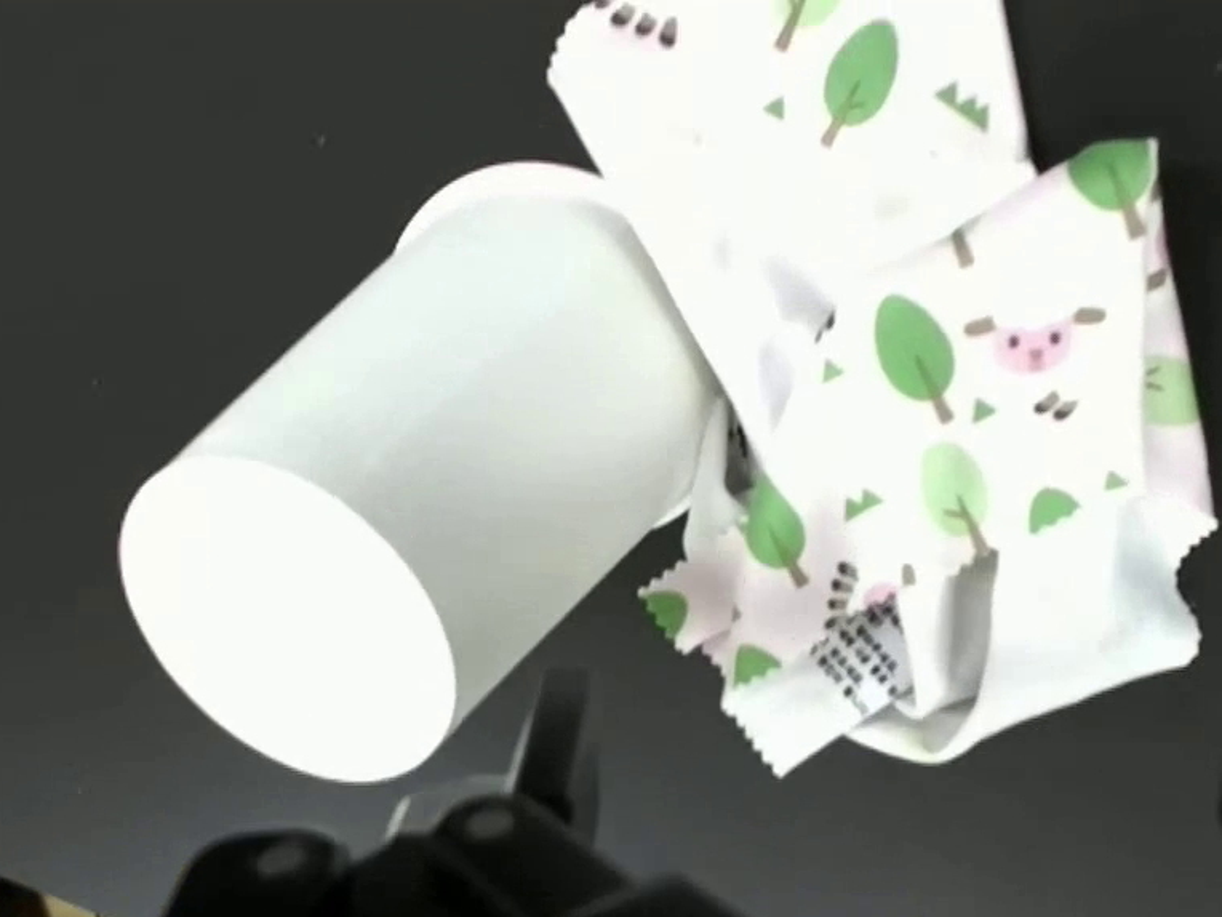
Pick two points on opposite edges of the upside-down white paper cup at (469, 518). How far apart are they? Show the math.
Physical size ≈ 6.9 cm
Endpoints: (298, 341), (564, 616)
Size in pixels = √((564 - 298)² + (616 - 341)²) = 383 px
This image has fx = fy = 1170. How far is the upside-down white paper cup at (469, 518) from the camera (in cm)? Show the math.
Depth = focal length × physical size / size in pixels = 1170 × 6.9 / 383 = 21.1 cm
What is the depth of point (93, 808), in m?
0.446
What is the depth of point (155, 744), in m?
0.411
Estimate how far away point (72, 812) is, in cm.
45.3
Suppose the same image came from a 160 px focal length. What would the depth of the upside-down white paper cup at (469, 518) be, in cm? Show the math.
Depth = focal length × physical size / size in pixels = 160 × 6.9 / 383 = 2.9 cm
